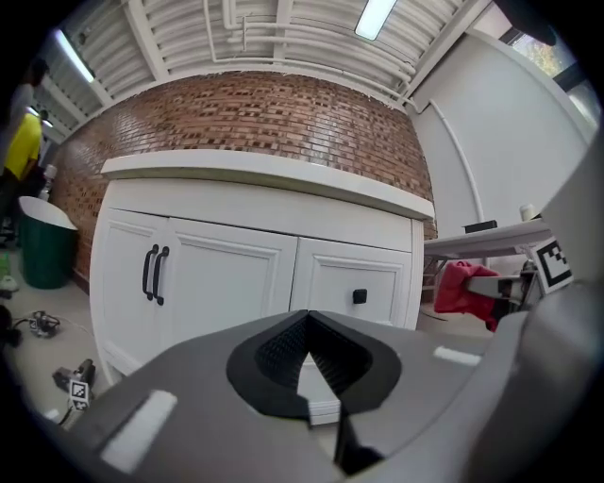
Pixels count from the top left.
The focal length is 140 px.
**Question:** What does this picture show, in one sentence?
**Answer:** It shows a gripper's wide-angle view of a white cabinet in front of a brick wall in a room with exposed ceiling pipes.

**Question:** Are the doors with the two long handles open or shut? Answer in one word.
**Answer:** Shut

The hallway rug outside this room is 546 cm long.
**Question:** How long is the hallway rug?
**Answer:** 546 cm long

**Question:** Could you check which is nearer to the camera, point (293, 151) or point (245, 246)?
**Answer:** point (245, 246)

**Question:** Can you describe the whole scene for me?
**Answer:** A white cabinet with dark handles stands against a brick wall, seen through a fisheye lens with gripper fingers in the foreground. To the left are a dark green bin, some equipment on the floor and a person in yellow, while a table and something red are on the right. Overhead there are white pipes, a ribbed ceiling and bright strip lights.

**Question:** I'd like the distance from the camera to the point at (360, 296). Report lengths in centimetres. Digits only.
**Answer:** 27.7

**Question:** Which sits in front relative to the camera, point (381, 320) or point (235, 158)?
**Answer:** point (235, 158)

